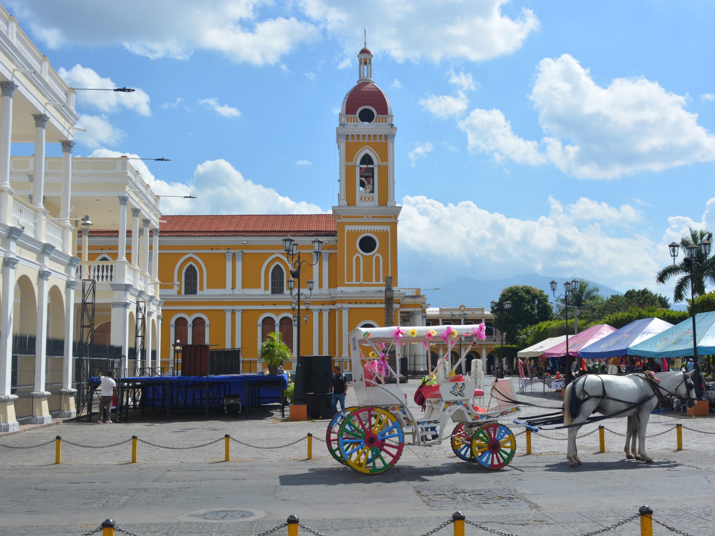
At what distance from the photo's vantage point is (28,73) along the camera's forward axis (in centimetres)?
1931

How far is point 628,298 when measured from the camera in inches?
2540

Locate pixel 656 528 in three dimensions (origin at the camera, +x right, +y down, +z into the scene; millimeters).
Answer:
(3260, 2840, 7576)

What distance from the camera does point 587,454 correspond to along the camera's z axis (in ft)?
43.5

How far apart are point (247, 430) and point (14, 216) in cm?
828

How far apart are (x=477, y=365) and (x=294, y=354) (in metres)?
38.6

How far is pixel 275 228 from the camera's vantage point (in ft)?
172

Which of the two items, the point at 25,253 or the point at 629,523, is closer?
the point at 629,523

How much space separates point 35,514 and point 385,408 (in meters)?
5.17

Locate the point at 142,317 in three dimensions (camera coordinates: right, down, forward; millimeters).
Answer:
(-9598, 2230, 31482)

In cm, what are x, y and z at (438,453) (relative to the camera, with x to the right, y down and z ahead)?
(159, 364, 1370)

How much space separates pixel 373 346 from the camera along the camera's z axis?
38.2ft

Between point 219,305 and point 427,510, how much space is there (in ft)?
139

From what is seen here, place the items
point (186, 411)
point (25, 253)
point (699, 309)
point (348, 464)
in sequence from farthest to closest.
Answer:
point (699, 309) > point (186, 411) > point (25, 253) > point (348, 464)

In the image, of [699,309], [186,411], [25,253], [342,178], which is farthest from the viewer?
[342,178]

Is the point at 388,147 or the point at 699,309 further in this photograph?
the point at 388,147

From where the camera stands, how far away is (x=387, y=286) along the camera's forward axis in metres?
45.1

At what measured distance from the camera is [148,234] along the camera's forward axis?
33.8 m

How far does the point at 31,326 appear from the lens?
20397 millimetres

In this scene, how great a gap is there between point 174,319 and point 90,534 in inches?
1760

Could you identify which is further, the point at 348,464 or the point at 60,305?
the point at 60,305

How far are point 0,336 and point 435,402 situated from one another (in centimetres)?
1173

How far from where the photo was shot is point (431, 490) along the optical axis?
31.7 ft
